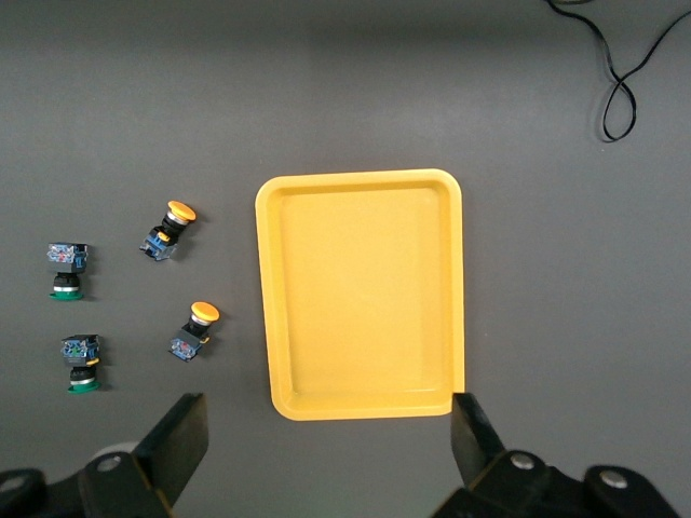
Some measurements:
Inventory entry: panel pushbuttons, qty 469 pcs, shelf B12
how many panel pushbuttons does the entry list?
The entry lists 469 pcs.
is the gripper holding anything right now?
No, the jaws are open and empty.
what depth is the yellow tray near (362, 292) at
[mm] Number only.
581
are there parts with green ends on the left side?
Yes, two of them
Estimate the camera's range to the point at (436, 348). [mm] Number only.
590
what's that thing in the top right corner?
A black cable
